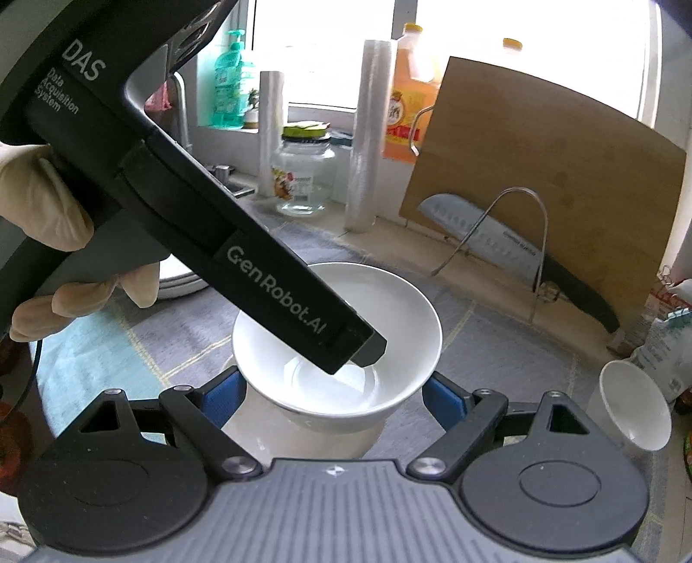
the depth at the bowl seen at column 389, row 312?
0.187 meters
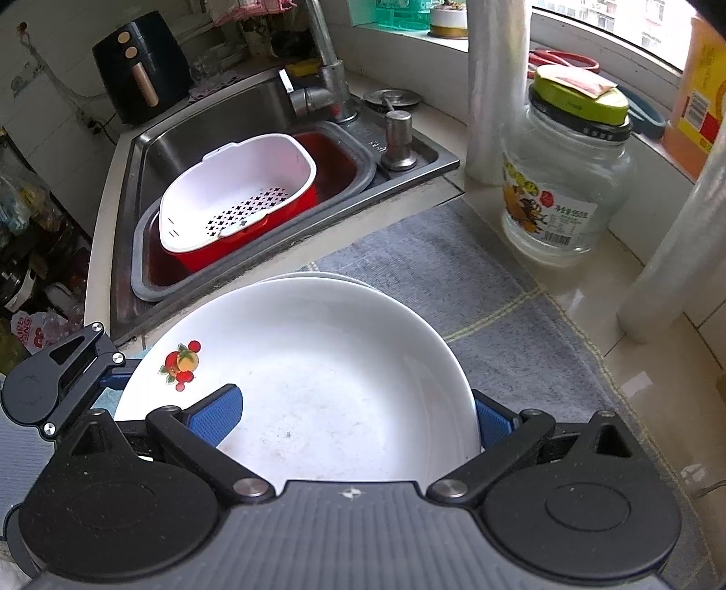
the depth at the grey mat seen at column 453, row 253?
0.277 meters
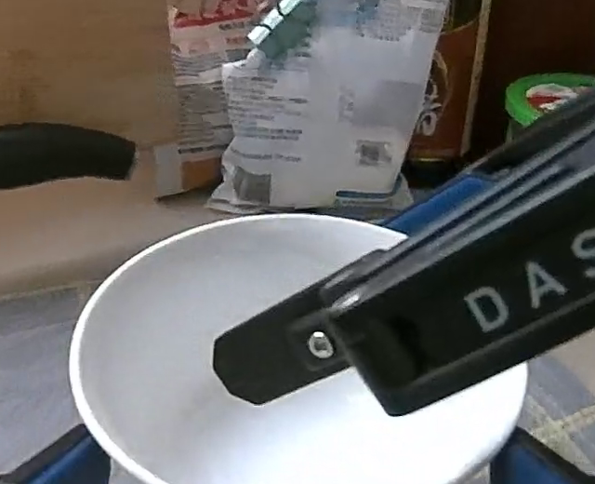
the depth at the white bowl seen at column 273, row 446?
0.188 meters
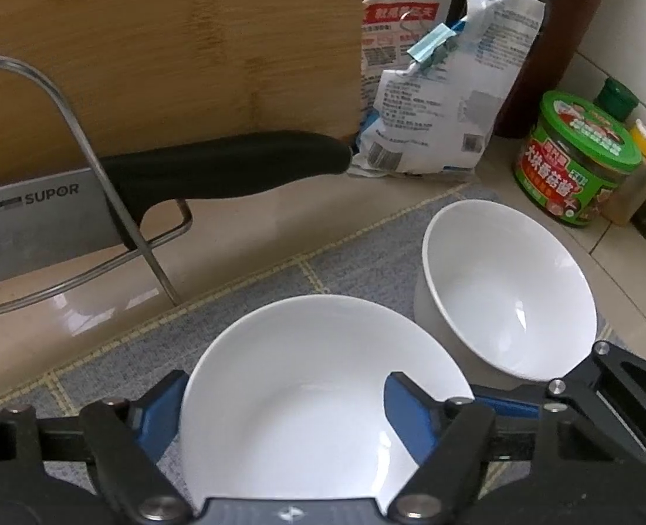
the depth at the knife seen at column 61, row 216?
0.154 meters
